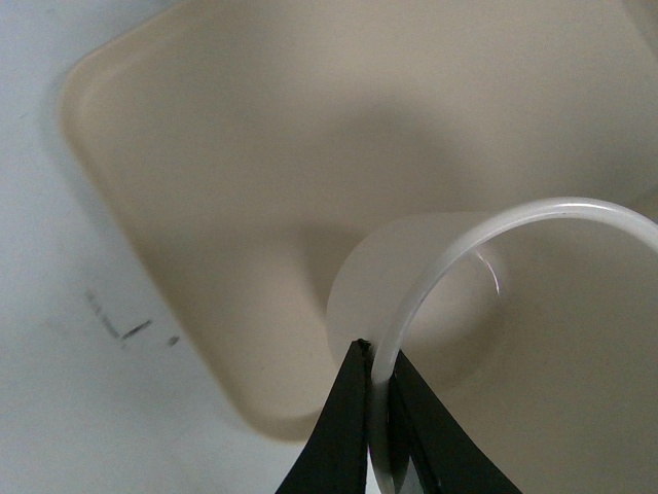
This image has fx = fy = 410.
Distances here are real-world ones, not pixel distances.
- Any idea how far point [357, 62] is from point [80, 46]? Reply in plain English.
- Point [357, 62] and point [80, 46] are 5.6 inches apart.
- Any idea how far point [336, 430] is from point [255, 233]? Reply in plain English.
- Point [336, 430] and point [255, 233] are 5.9 inches apart.
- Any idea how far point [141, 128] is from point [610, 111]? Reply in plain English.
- Point [141, 128] and point [610, 111] are 9.9 inches apart.
